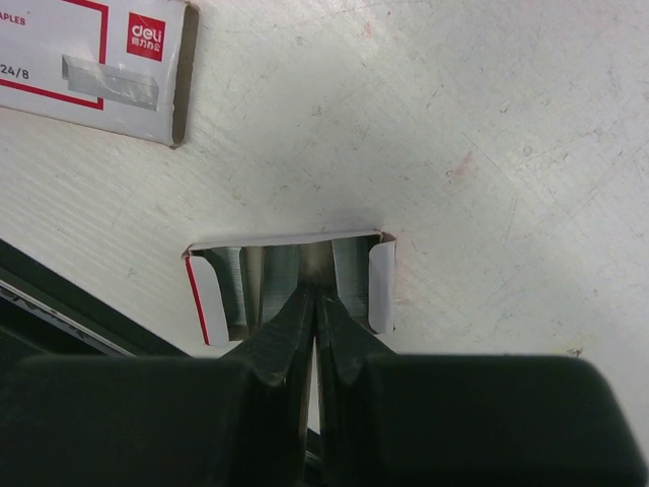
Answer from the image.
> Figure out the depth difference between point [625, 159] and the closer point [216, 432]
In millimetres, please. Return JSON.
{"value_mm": 102}
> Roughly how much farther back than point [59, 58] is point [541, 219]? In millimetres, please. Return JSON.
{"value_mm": 37}
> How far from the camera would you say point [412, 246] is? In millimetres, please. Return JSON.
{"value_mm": 146}
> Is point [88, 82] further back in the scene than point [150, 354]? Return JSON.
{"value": false}
